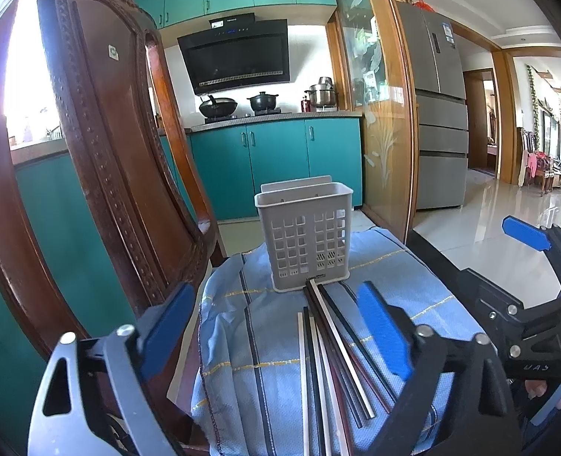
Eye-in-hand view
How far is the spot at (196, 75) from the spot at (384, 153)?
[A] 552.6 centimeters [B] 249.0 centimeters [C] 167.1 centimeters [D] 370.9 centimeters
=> C
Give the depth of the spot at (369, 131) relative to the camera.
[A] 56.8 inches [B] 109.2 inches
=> A
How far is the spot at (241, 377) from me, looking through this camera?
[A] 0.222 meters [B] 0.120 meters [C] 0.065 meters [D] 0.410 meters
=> A
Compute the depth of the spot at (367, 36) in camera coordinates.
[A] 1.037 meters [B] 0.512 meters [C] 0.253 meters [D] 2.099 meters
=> A
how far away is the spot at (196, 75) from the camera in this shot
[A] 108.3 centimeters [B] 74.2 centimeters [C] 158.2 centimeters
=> C
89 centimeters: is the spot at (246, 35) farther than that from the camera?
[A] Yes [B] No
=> A
